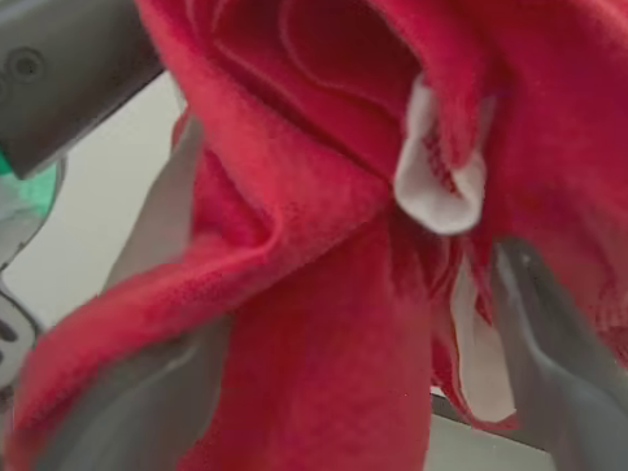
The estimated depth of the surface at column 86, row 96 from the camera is 12.0 cm.
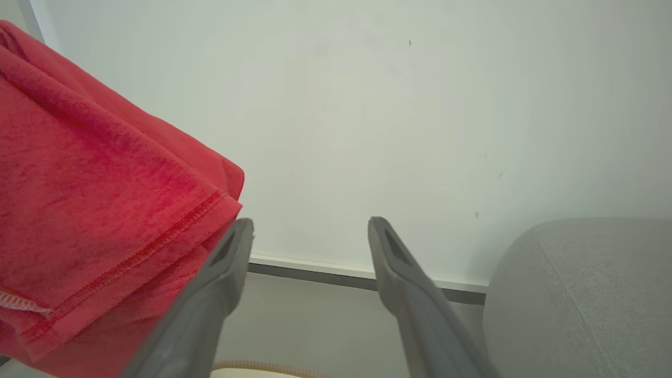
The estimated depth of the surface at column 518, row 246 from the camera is 46.8 cm.
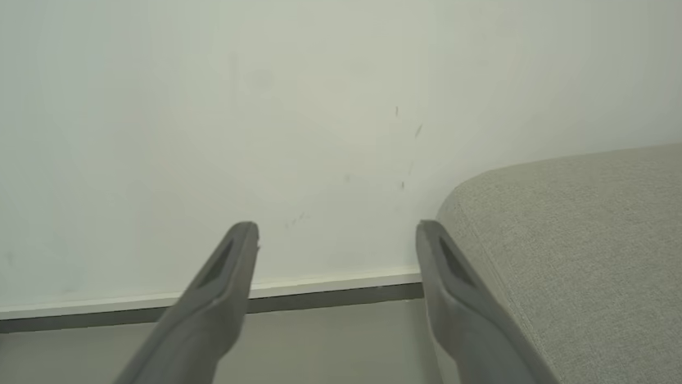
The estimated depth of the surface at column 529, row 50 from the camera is 57.5 cm.
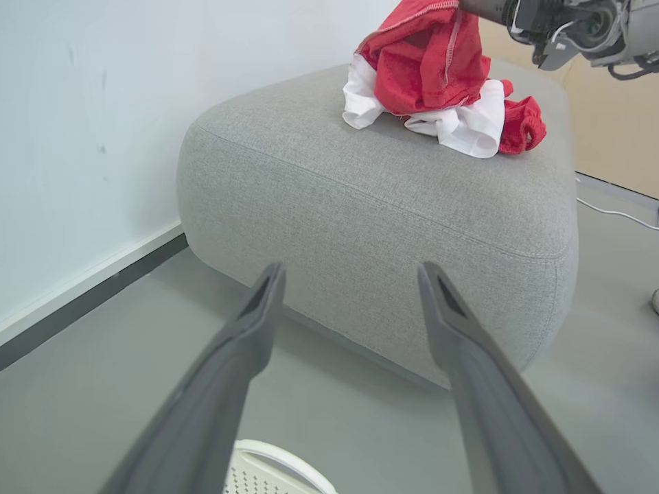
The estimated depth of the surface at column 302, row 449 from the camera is 45.1 cm.
